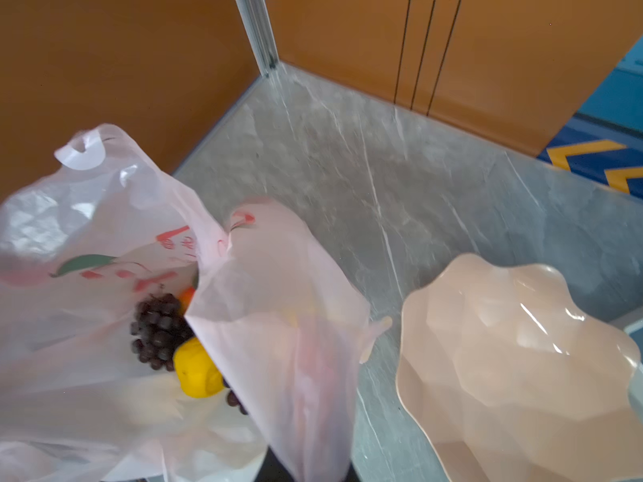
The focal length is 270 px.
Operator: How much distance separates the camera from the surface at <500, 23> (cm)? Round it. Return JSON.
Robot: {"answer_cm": 38}
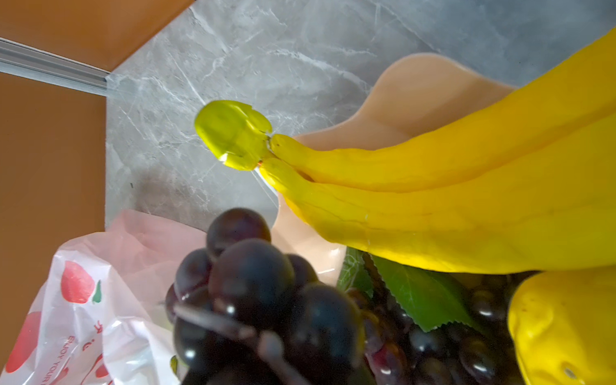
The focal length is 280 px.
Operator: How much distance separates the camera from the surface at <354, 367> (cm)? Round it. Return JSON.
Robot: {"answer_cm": 7}
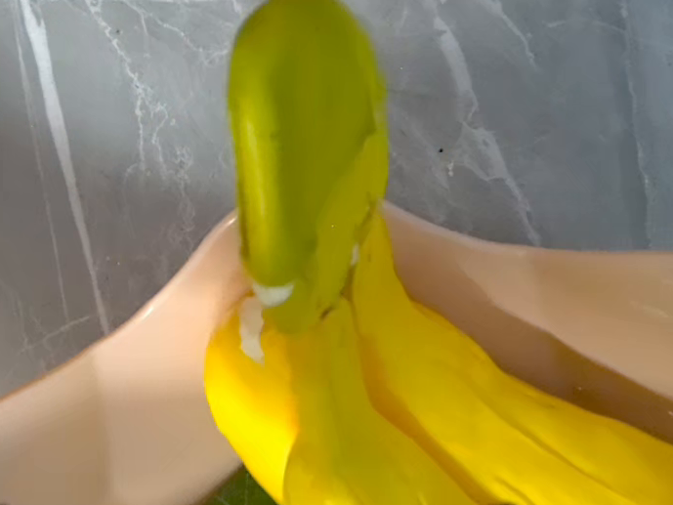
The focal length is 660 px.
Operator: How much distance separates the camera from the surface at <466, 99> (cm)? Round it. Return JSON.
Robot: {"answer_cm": 21}
